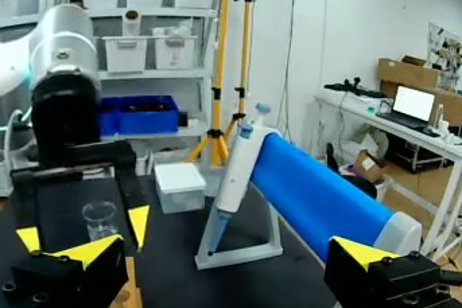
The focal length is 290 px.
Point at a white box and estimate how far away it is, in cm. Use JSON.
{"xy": [182, 183], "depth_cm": 64.0}
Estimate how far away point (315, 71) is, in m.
2.757
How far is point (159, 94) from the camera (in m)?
2.381
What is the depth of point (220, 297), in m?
0.404
